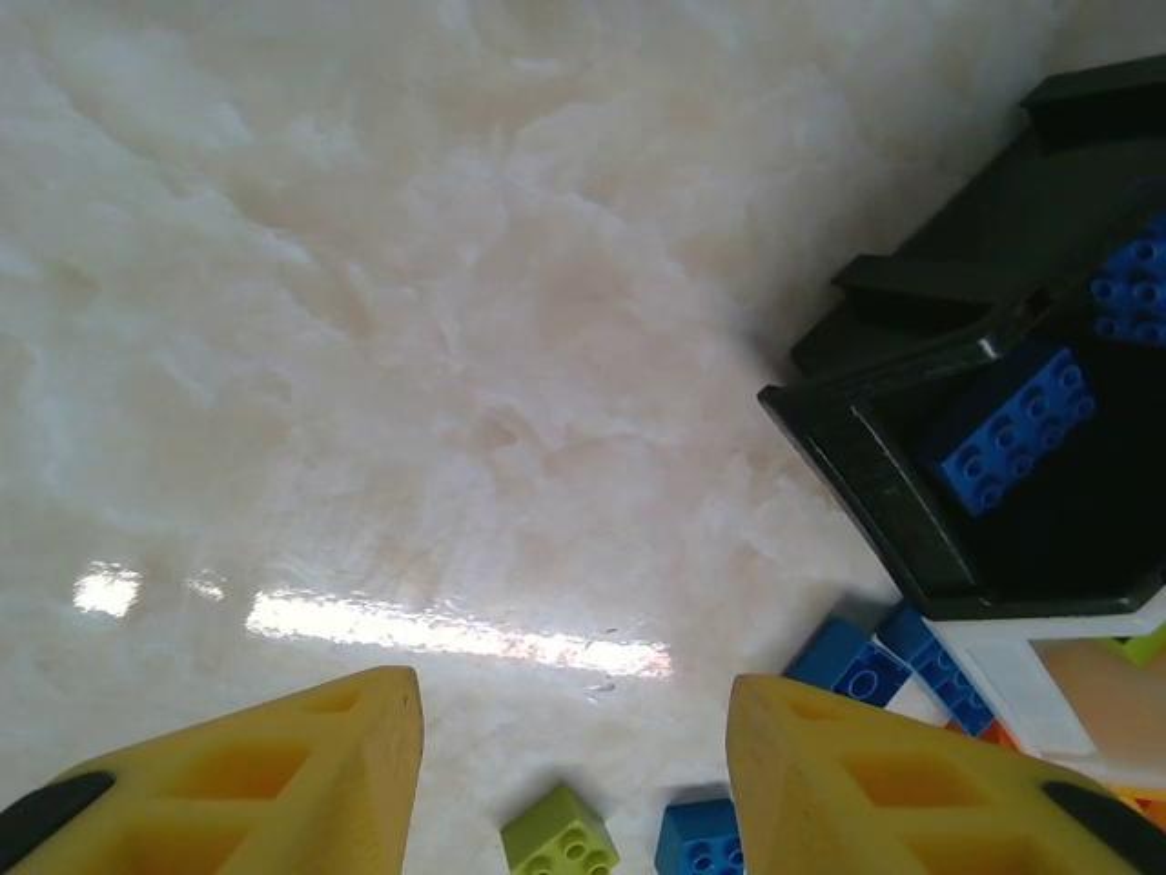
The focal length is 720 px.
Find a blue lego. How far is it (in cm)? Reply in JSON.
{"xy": [844, 664], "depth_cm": 27.3}
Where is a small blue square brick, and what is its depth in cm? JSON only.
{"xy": [904, 633], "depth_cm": 28.9}
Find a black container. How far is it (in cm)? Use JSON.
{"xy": [993, 274], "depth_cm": 18.8}
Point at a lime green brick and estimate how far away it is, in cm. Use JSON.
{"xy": [556, 837], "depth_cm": 26.1}
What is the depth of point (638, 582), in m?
0.261
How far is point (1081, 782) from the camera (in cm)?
6.5
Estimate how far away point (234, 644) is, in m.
0.225
